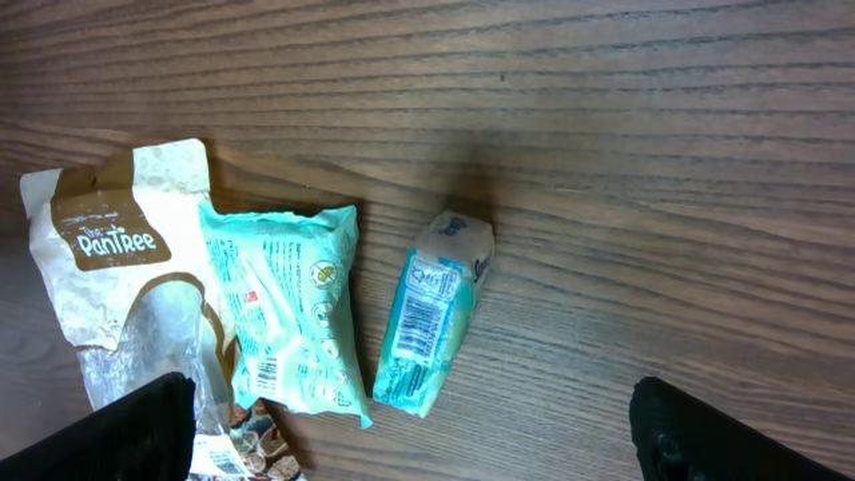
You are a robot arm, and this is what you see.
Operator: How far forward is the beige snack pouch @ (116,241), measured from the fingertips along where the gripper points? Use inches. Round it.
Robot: 6 in or so.
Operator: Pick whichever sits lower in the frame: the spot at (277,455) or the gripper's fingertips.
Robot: The spot at (277,455) is lower in the frame.
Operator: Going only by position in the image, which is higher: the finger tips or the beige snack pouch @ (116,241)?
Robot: The beige snack pouch @ (116,241) is higher in the image.
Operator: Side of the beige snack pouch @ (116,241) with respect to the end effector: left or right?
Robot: I'm going with left.
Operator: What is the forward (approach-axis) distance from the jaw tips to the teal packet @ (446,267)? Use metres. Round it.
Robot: About 0.06 m.
